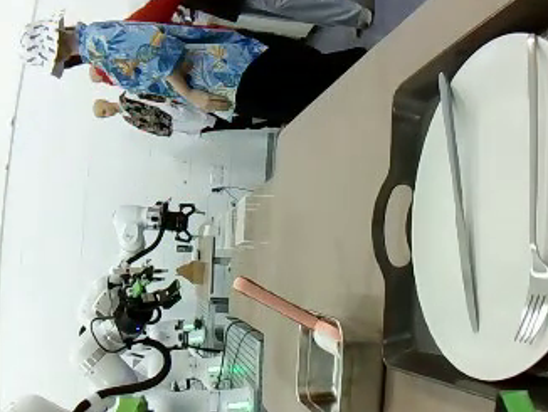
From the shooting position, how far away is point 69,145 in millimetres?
4575

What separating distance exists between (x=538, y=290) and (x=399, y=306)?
0.23m

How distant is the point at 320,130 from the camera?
100.5cm

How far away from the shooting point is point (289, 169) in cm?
117.6

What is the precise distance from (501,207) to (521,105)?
0.257ft

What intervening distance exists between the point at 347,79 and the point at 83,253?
4.06 m

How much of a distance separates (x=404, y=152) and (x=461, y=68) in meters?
0.13

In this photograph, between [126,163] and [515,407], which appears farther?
[126,163]

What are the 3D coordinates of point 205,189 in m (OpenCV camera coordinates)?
(-0.541, -0.136, 4.792)

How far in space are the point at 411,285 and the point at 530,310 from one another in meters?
0.21

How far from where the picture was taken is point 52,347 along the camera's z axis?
4517 mm

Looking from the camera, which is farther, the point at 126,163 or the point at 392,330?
the point at 126,163

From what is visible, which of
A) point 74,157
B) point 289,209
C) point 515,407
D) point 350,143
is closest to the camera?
point 515,407

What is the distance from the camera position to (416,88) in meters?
0.58

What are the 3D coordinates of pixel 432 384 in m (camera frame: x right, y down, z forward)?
(0.147, 0.166, 0.536)

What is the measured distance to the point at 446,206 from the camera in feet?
1.66

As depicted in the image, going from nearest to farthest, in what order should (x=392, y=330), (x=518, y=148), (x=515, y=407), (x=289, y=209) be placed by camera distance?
(x=515, y=407) → (x=518, y=148) → (x=392, y=330) → (x=289, y=209)

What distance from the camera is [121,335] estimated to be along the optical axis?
134.4 cm

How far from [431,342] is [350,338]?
113 mm

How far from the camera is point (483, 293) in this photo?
445mm

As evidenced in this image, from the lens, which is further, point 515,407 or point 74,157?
point 74,157

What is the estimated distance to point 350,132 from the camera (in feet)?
2.79

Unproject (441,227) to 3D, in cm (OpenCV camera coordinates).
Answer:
(14.4, 1.8, 51.1)
